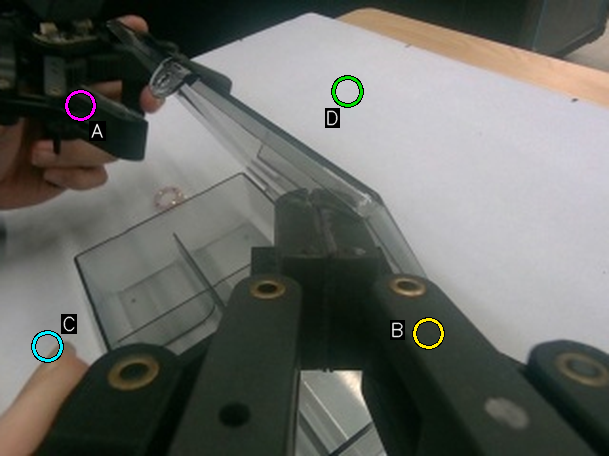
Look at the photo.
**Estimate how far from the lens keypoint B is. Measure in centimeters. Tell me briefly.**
6.3 cm, roughly.

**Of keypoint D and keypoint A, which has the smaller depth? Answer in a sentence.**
Keypoint A is closest.

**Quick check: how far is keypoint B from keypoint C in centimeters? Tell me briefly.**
Roughly 26.7 cm.

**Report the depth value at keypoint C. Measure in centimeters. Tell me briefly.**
25.1 cm, roughly.

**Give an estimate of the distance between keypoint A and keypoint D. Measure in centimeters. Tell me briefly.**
30.2 cm

